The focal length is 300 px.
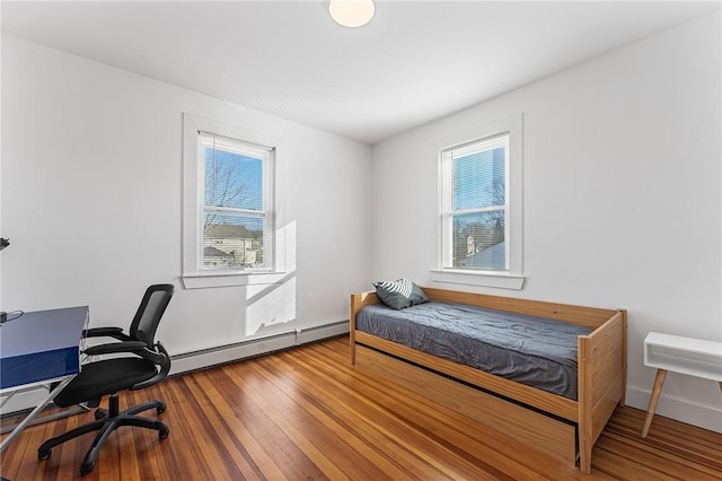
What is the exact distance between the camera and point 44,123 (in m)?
2.26

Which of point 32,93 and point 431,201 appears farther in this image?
point 431,201

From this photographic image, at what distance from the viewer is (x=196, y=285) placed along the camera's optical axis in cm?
291

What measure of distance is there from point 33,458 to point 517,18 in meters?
3.98

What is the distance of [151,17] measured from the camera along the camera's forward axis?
6.58 feet

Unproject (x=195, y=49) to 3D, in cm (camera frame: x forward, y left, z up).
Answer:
(231, 127, 147)

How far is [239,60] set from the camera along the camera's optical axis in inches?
96.7

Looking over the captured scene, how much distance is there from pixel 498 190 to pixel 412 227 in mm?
1147

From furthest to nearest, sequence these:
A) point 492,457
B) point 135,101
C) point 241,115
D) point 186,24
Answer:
point 241,115
point 135,101
point 186,24
point 492,457

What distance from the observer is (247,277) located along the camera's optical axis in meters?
3.25

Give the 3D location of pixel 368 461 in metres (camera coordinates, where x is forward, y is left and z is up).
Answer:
(1.69, -0.04, -1.24)

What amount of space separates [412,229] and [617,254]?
2.08 meters

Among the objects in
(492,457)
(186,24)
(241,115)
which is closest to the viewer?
(492,457)

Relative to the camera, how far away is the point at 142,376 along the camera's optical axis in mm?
1740

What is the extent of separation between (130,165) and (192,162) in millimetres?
491

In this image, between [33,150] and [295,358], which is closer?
[33,150]

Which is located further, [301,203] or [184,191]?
[301,203]

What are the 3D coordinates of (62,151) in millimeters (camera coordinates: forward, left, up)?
(2316, 2300, 683)

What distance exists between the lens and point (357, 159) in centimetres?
434

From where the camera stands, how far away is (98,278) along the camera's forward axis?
96.0 inches

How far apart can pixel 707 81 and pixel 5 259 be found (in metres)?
4.94

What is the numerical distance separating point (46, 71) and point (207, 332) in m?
2.45

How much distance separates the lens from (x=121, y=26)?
6.85 ft
